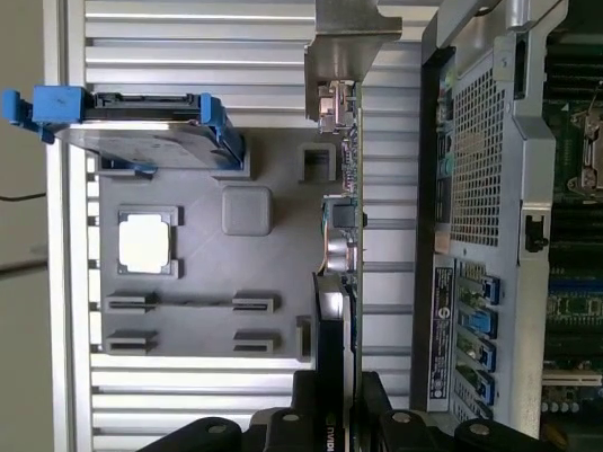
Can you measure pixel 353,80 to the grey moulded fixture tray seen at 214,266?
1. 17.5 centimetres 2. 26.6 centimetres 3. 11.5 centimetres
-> 2
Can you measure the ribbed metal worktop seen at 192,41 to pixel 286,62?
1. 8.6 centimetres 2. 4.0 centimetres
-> 1
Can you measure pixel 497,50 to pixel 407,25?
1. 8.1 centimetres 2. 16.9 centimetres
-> 2
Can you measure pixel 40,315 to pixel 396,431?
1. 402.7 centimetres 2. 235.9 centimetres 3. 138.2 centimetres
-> 3
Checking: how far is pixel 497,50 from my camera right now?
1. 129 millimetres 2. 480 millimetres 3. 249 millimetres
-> 3
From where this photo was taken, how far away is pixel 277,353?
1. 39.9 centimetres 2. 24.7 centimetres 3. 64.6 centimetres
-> 1
